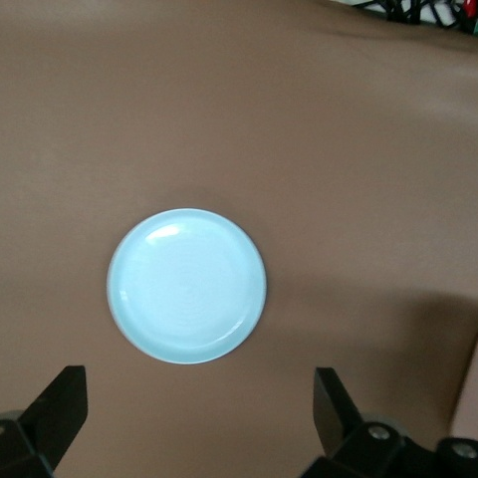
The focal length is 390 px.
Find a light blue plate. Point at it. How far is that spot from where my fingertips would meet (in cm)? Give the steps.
Where the fingertips would meet: at (200, 389), depth ≈ 16.4 cm
Light blue plate: at (186, 281), depth ≈ 47.2 cm
Forward = object depth − fingertip depth = 47.2 − 16.4 = 30.8 cm
Right of the fingertips ≈ -3.5 cm
Down from the fingertips ≈ -1.6 cm
Total distance = √(forward² + right² + down²) = √(30.8² + (-3.5)² + (-1.6)²) = 31.0 cm
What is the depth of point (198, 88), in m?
0.478
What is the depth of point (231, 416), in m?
0.480
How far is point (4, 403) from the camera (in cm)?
47.4
